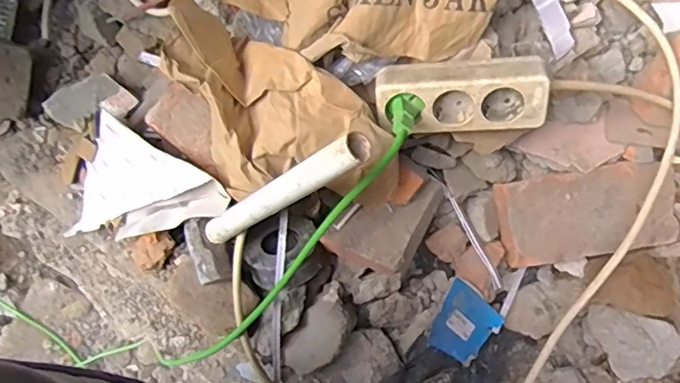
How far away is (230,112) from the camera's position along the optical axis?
52.0cm

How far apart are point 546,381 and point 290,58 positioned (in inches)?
18.32

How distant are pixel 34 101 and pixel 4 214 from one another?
0.362 metres

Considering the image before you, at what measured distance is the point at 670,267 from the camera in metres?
0.661

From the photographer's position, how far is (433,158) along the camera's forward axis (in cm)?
62.1

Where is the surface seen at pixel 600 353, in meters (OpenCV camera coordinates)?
(0.310, 0.193, 0.672)

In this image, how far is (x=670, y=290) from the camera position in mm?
614

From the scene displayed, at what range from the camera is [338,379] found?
628 millimetres

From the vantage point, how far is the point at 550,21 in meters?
0.610

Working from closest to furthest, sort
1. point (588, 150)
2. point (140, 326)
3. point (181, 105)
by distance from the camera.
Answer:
point (181, 105), point (588, 150), point (140, 326)

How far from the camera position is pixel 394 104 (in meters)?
0.526

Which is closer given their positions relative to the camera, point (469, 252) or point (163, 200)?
point (163, 200)

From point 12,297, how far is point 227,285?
3.011ft

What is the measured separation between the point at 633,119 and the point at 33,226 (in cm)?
92.2

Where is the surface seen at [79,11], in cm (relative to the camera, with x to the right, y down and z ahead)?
(-30.7, -21.1, 66.3)

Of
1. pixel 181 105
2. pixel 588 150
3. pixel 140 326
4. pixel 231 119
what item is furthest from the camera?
pixel 140 326

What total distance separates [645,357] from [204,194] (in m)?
0.504

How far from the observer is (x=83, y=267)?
943 millimetres

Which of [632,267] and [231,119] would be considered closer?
[231,119]

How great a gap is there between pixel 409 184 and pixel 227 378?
0.510 metres

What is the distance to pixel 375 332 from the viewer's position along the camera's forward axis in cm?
63.0

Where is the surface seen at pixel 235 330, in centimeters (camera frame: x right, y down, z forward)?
(-11.3, 15.0, 60.5)

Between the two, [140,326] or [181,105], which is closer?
[181,105]
